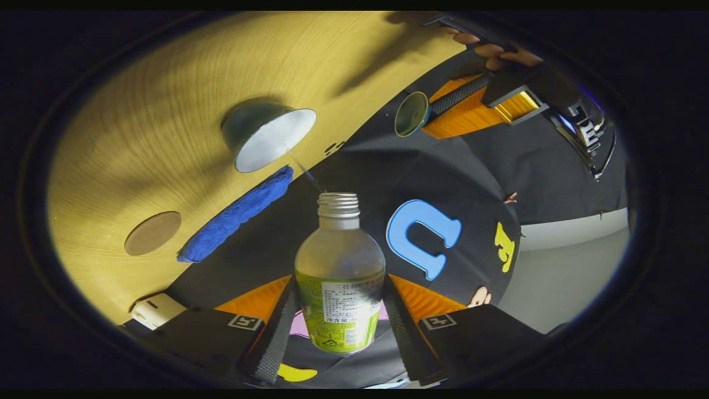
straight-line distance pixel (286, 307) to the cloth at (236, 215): 11.1 inches
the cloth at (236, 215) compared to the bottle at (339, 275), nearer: the bottle
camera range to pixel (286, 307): 3.5 inches
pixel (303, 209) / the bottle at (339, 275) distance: 18.3 inches
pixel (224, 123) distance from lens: 4.5 inches
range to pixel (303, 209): 21.4 inches
